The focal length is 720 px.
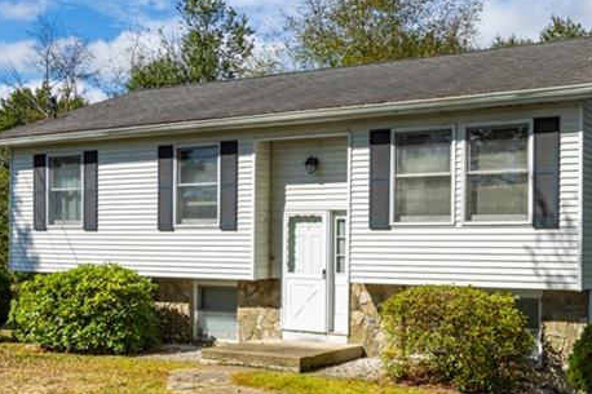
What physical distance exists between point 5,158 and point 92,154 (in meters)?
12.5

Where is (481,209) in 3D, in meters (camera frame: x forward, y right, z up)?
(10.40, 2.75, -0.18)

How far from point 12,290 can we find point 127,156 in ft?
12.5

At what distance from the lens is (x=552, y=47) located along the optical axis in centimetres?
1251

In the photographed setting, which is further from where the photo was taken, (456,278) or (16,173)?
(16,173)

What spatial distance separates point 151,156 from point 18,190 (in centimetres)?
388

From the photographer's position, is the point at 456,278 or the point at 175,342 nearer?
the point at 456,278

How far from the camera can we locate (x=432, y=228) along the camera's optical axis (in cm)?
1085

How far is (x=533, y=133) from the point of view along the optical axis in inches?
391

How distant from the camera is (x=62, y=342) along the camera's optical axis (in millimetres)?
13025

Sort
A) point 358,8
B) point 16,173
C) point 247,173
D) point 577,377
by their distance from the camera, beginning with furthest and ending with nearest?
point 358,8 → point 16,173 → point 247,173 → point 577,377

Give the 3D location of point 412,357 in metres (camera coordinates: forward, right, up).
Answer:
(9.96, 1.66, -2.28)

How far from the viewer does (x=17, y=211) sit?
1665 cm

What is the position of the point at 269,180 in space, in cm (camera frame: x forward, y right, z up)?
(1318, -42, 28)

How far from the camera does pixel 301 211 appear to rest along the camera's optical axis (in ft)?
42.0

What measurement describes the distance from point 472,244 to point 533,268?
1.01 meters

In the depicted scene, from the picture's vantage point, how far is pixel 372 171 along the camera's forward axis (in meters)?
11.5

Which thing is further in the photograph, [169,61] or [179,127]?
[169,61]

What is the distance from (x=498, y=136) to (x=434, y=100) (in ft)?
3.51

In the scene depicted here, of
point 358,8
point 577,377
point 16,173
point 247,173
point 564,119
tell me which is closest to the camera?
point 577,377

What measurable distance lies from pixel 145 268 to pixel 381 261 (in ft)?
16.8

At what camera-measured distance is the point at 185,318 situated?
47.2ft

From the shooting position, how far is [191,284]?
1443 centimetres
